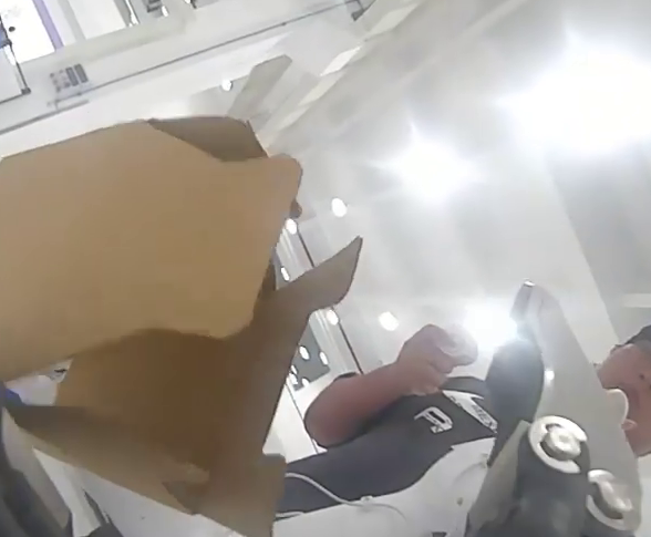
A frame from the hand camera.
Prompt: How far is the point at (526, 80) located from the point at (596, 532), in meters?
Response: 6.30

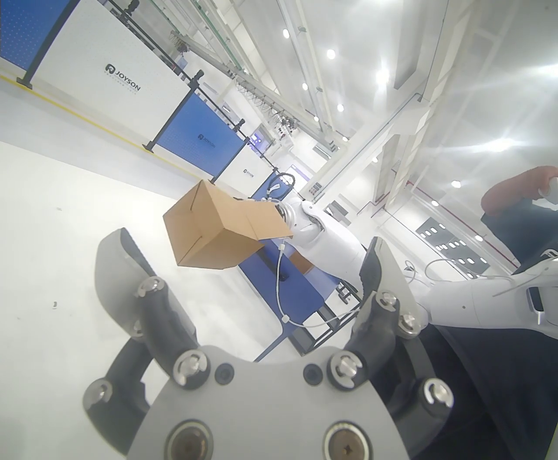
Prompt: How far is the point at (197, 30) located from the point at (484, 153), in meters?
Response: 7.76

